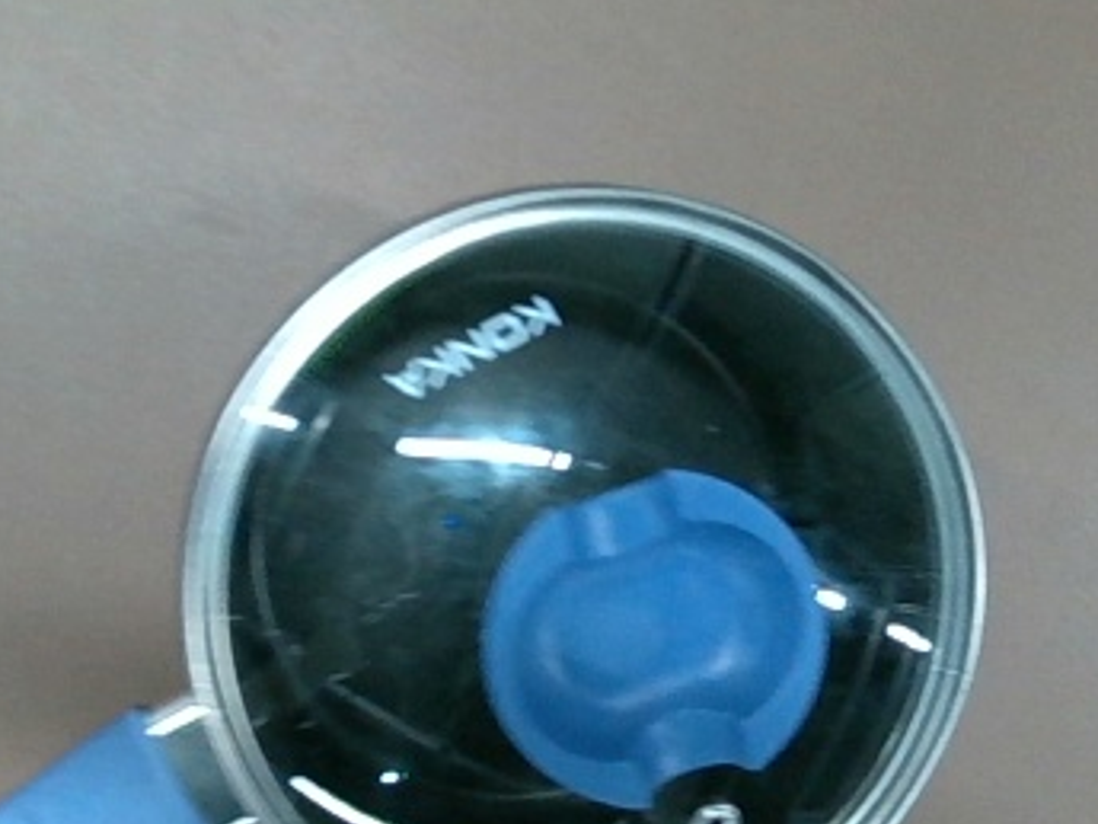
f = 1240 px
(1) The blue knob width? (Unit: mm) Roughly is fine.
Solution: 60 millimeters.
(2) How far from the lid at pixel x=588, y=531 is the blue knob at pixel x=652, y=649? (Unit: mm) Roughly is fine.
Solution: 24 millimeters.
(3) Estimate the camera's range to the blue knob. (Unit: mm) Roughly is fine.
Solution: 214 millimeters.
